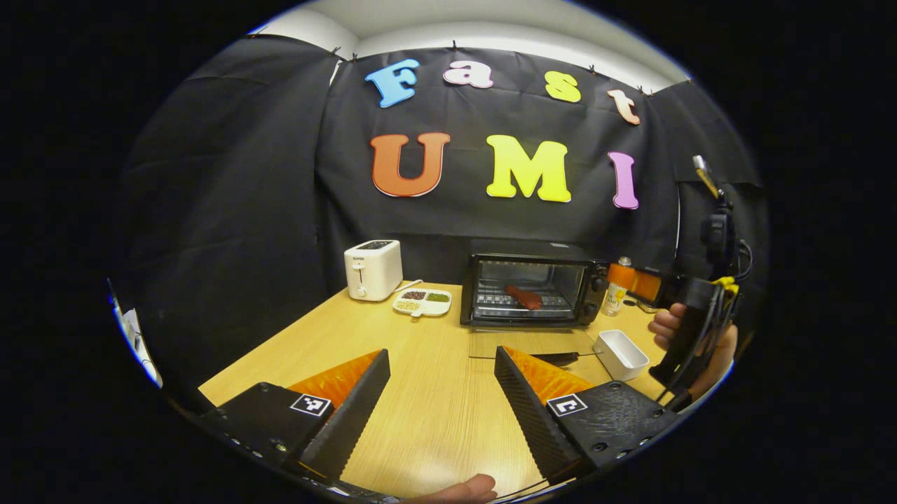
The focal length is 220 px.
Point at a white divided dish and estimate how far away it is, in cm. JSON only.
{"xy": [406, 305], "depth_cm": 54.8}
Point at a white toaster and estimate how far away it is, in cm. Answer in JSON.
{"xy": [372, 257], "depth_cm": 54.0}
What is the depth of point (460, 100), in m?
0.696
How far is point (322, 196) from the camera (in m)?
0.764
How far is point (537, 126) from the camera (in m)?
0.696
